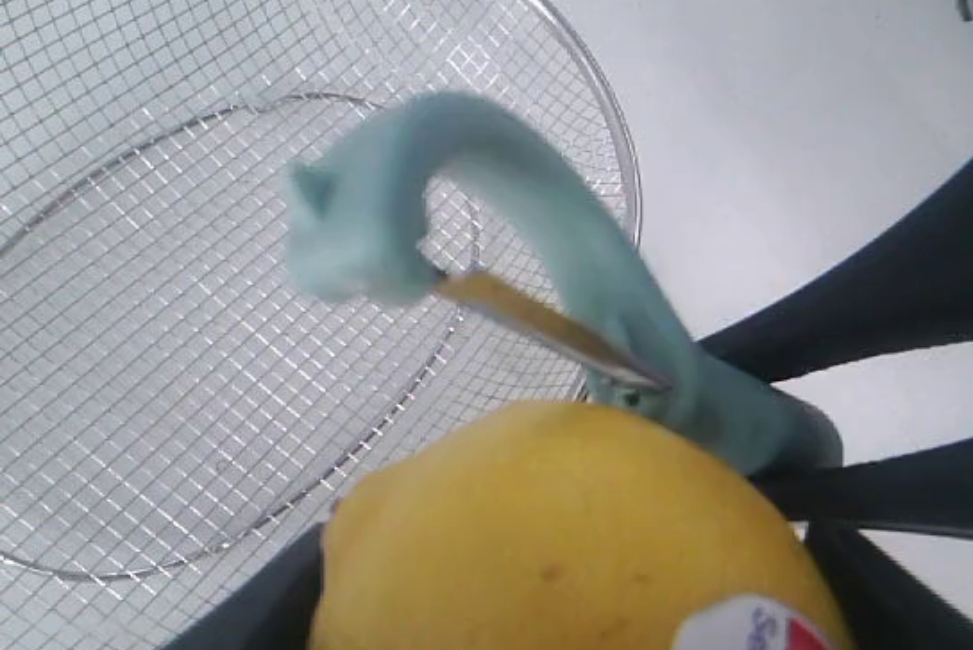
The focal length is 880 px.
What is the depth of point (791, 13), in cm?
53.9
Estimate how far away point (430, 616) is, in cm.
8.0
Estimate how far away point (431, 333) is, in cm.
33.7
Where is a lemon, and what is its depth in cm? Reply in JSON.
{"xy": [523, 581], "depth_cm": 8.0}
